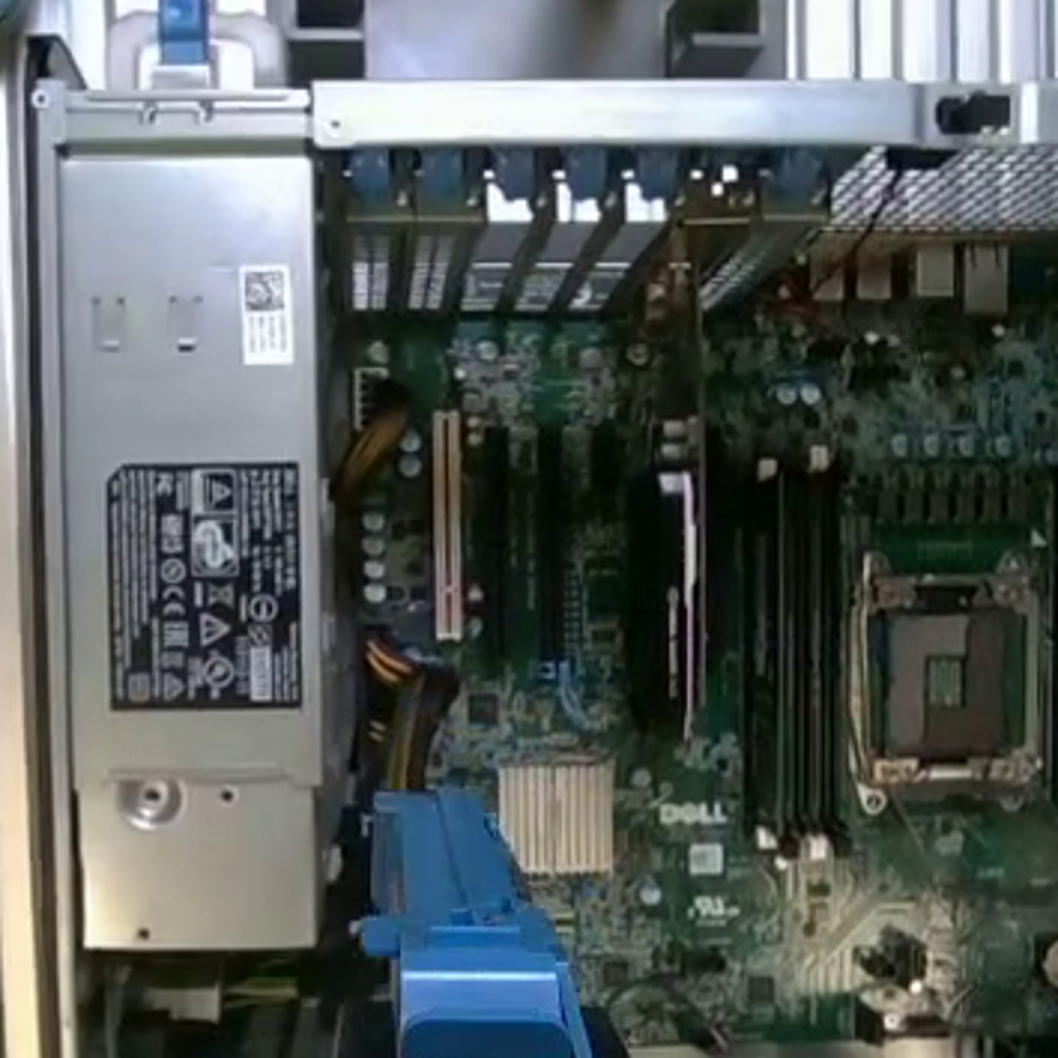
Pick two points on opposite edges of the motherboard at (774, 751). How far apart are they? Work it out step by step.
True size ≈ 29.2 cm
Edges: (761, 302), (783, 1039)
Size in the image = √((783 - 761)² + (1039 - 302)²) = 737 px
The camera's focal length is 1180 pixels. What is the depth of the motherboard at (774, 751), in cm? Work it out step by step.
Distance from the camera = focal length × true size / size in the image = 1180 × 29.2 / 737 = 46.8 cm
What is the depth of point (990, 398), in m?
0.460
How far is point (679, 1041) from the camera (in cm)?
47.0
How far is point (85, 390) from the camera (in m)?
0.305
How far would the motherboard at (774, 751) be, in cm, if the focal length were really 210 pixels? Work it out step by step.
Distance from the camera = focal length × true size / size in the image = 210 × 29.2 / 737 = 8.3 cm
